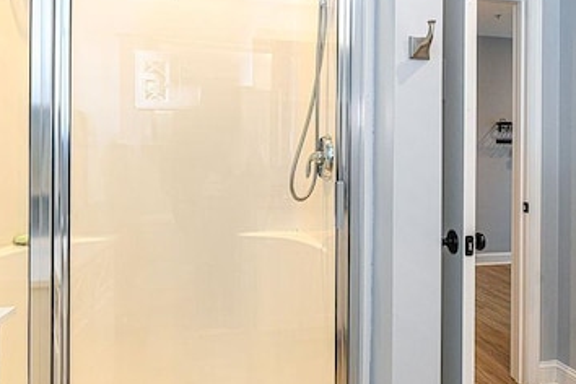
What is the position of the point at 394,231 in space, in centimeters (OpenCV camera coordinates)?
(30, 11, 125)

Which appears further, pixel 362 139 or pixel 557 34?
pixel 557 34

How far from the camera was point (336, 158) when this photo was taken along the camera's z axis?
1.45m

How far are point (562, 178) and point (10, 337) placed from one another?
98.1 inches

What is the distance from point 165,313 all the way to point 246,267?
36 centimetres

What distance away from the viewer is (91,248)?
63.1 inches

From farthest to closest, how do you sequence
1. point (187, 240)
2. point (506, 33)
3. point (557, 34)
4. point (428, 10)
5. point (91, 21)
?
point (506, 33) → point (557, 34) → point (187, 240) → point (91, 21) → point (428, 10)

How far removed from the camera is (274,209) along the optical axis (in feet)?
5.85

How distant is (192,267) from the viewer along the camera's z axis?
185 cm

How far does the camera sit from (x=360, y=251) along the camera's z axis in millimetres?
1418

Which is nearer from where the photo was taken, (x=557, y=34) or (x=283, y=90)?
(x=283, y=90)

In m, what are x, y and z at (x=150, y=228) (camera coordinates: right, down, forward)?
(-0.53, 0.14, 1.80)

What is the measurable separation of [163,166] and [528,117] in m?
1.86

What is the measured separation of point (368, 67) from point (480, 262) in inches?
181

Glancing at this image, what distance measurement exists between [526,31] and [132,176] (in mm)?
2081

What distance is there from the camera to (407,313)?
128 cm

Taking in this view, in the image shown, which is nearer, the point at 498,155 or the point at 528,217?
the point at 528,217

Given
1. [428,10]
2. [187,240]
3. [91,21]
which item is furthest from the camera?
[187,240]

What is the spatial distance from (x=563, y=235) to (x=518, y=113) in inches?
27.1

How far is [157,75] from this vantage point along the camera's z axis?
5.53 feet

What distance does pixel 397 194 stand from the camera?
1250 millimetres

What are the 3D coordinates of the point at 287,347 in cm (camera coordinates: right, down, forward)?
(0, 58, 176)

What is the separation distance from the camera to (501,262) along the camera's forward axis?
5364mm
